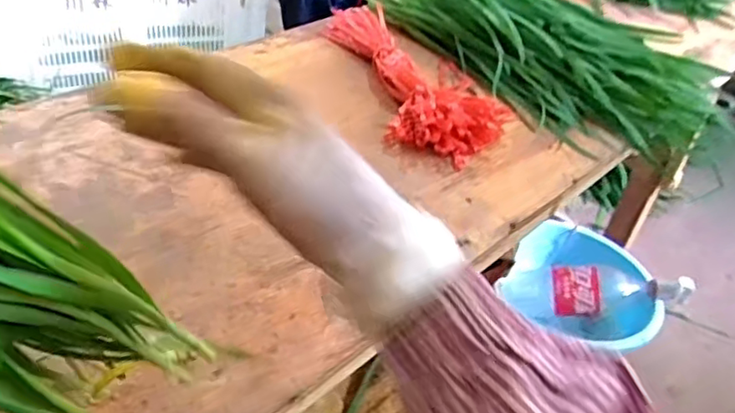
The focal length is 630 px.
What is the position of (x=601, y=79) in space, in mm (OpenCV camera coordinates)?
(268, -145, 764)

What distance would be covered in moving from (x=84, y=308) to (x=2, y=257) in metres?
0.051

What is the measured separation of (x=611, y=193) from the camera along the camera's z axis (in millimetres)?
1306

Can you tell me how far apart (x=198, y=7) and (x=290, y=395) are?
1.019m

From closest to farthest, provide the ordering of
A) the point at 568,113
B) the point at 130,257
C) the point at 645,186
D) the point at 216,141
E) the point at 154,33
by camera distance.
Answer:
1. the point at 216,141
2. the point at 130,257
3. the point at 568,113
4. the point at 645,186
5. the point at 154,33

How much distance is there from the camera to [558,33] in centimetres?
80.8

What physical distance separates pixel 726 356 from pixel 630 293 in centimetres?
22.4

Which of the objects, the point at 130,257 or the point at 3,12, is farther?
the point at 3,12

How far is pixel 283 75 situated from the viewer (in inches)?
30.24

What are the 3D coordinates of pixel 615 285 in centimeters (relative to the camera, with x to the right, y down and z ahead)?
(38.0, 12.3, 100.6)

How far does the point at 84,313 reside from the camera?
274mm

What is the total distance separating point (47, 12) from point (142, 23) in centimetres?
17.2

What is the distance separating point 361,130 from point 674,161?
0.549 m

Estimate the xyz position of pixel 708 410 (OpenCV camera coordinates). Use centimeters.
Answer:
(54.1, 32.6, 104.6)

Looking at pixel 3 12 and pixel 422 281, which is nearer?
pixel 422 281

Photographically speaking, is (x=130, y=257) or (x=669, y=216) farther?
(x=669, y=216)

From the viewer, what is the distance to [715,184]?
1.360 metres

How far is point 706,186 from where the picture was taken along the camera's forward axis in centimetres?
134.1

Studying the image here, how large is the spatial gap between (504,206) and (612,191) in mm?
779

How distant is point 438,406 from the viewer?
0.249 metres

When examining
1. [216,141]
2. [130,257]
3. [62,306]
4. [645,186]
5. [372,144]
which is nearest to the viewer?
[216,141]

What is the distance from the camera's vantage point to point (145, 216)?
529mm

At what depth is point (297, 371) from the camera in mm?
430
